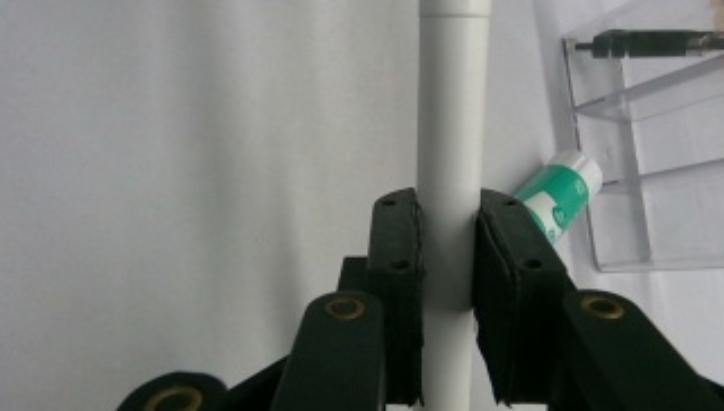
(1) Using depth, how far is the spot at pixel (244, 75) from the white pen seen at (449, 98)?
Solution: Approx. 3.8 in.
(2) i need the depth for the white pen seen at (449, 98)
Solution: Approx. 3.0 in.
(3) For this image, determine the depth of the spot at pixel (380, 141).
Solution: Approx. 7.0 in.
